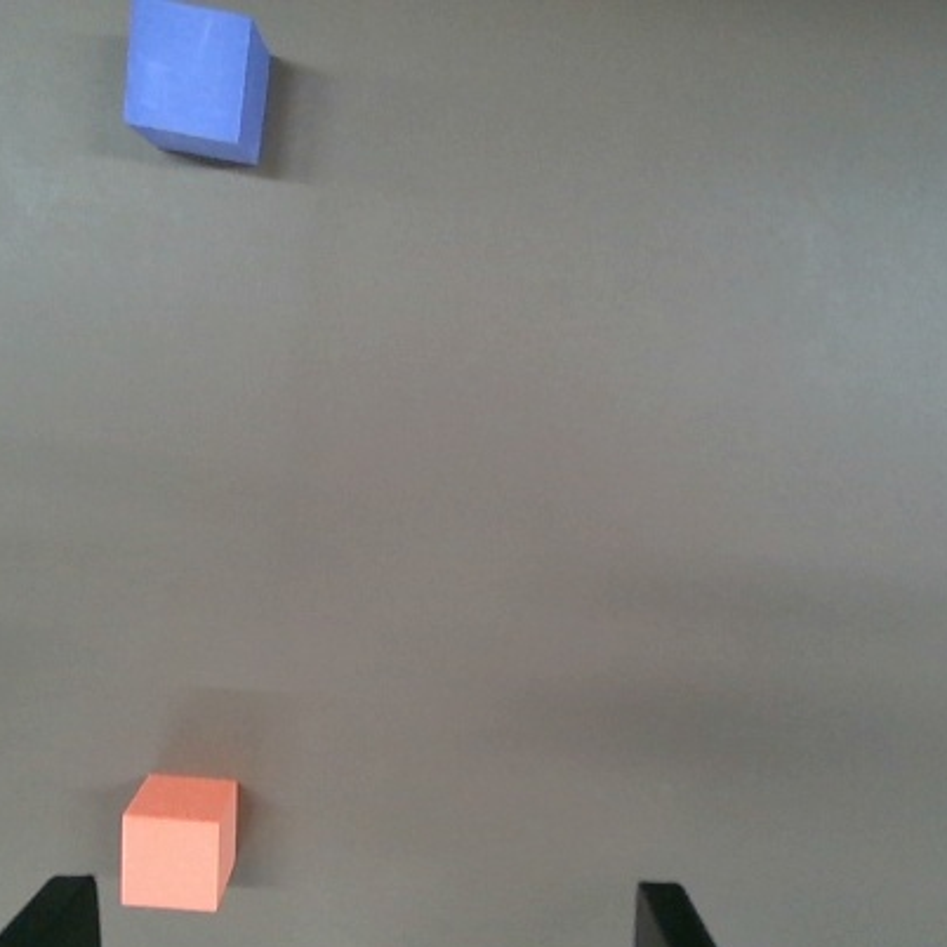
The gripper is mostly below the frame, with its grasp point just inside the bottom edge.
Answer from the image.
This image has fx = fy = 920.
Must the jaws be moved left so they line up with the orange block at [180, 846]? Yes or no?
Yes.
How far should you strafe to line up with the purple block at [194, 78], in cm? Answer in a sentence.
The horizontal offset in the image from the tool tip to the purple block at [194, 78] is 10.9 centimetres to the left.
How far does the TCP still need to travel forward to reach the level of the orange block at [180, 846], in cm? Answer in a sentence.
In the gripper's forward direction, the gap from the tips to the orange block at [180, 846] measures 38.5 centimetres.
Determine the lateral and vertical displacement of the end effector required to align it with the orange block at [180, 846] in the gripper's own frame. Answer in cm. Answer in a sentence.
To line the gripper up with the orange block at [180, 846] in its own frame, it should move 14.5 centimetres to the left and 15.8 centimetres down.
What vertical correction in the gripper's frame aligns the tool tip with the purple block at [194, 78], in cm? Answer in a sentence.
The up/down move of the end effector in its own frame that lines it up with the purple block at [194, 78] is 27.2 centimetres up.
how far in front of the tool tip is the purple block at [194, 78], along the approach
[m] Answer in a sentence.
Along the gripper's pointing direction, the purple block at [194, 78] lies ahead of the fingertips by 0.330 metres.
